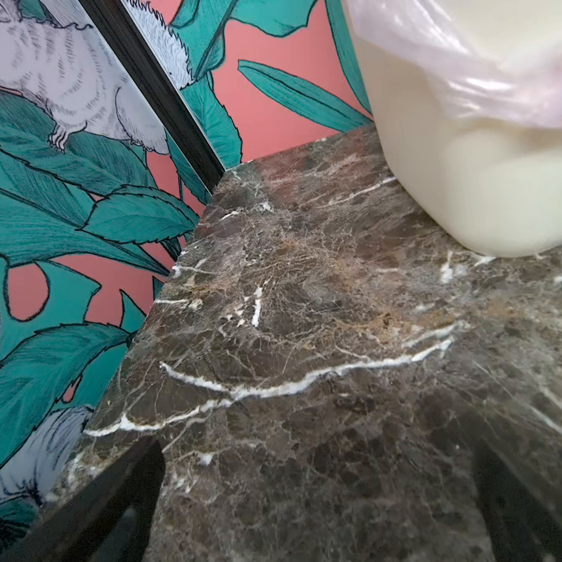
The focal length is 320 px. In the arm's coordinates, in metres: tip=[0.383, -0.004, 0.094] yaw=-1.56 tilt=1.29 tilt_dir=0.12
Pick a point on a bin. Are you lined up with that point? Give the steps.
Bin: at (530, 184)
Going straight down, the gripper lands at: (374, 515)
Offset right in the image ≈ 0.109 m
Offset up in the image ≈ 0.106 m
Image right, in the arm's axes = (cos(yaw), sin(yaw)) = (cos(-1.56), sin(-1.56)) = (0.011, -1.000)
Image up, in the arm's axes = (-sin(yaw), cos(yaw)) = (1.000, 0.011)
Move = offset right · image right + offset up · image up = 0.109 · (0.011, -1.000) + 0.106 · (1.000, 0.011) = (0.107, -0.108) m
Target = tip + move = (0.383, -0.004) + (0.107, -0.108) = (0.490, -0.112) m
Length of the move = √(0.107² + (-0.108)²) = 0.152 m
Lined up (within 0.02 m)? 0.152 ≥ 0.02, so no
